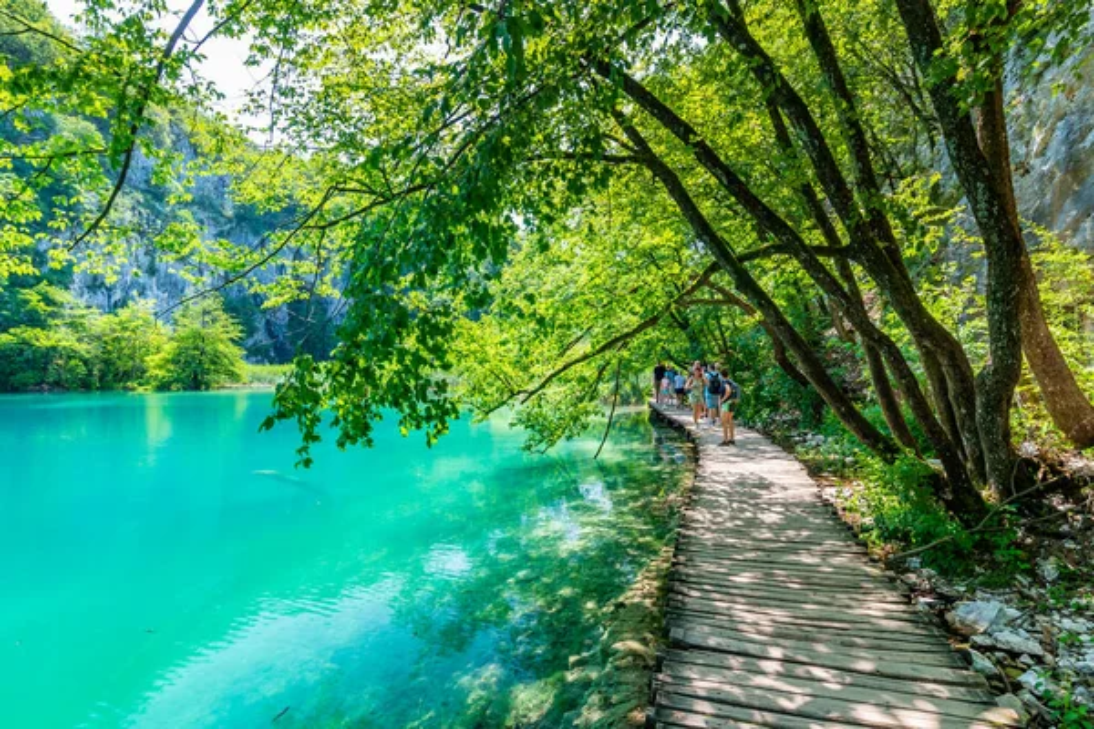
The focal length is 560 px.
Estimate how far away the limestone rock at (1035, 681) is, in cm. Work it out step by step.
Edge pixels: (1026, 671), (1047, 695)
Real span ≈ 22.4 cm
Span in the image = √((1047 − 1026)² + (695 − 671)²) = 32 px
Depth = focal length × real span ÷ span in the image = 560 × 22.4 ÷ 32 = 392.0 cm
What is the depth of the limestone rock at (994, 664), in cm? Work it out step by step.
Edge pixels: (970, 661), (1021, 671)
Real span ≈ 38.9 cm
Span in the image = √((1021 − 970)² + (671 − 661)²) = 52 px
Depth = focal length × real span ÷ span in the image = 560 × 38.9 ÷ 52 = 418.9 cm
